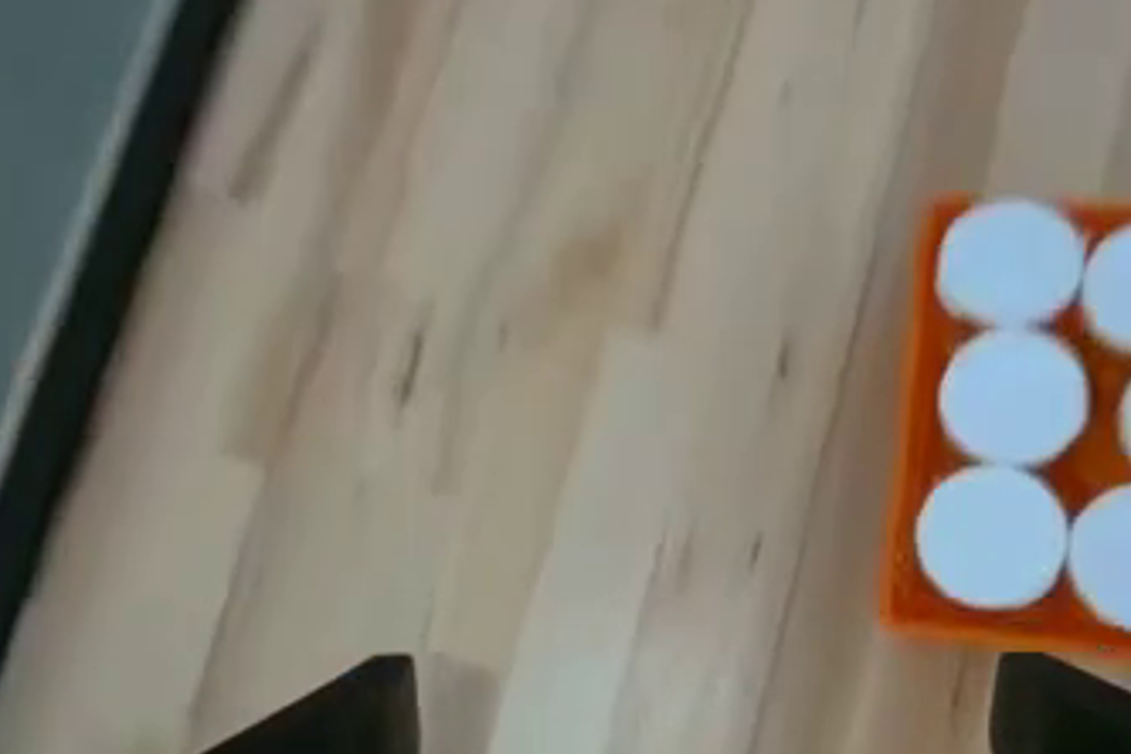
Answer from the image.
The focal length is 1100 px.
Input: the pill bottles near (1078, 419) broader than 7.7cm
True or false?
Output: False
Input: Depth estimate for the basket near (908, 589), please. (Unit: centimetres) Number only.
Output: 35.9
